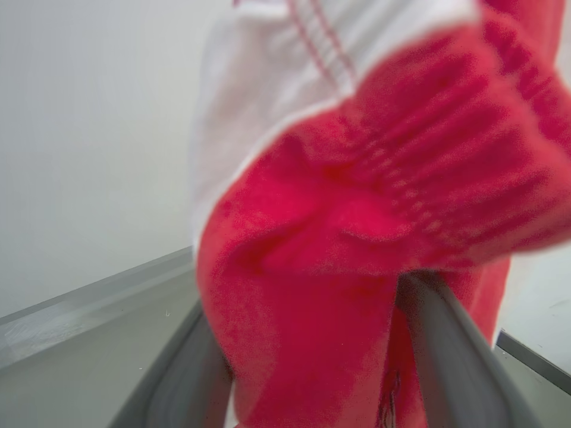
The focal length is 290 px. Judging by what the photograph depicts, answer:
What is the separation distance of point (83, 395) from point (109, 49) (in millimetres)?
640

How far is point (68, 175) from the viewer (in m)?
0.612

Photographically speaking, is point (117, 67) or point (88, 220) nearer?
point (117, 67)

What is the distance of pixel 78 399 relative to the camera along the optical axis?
550 mm

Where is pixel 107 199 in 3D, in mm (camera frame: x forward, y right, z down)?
(679, -393, -32)

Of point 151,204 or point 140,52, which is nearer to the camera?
point 140,52

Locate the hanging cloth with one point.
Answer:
(347,208)

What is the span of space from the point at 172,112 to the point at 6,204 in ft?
1.166

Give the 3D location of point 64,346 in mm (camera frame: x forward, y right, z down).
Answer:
(633, -459, 275)

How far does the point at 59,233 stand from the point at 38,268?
9.2 centimetres

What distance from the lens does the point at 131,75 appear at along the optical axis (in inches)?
23.32

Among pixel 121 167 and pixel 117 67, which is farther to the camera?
pixel 121 167

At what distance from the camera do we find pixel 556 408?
0.579 metres

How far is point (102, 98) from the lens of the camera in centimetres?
58.4

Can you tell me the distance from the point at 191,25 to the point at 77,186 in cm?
40.9

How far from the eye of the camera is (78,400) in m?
0.548

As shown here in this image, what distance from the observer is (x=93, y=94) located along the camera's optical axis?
1.882ft

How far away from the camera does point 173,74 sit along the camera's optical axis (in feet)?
2.084
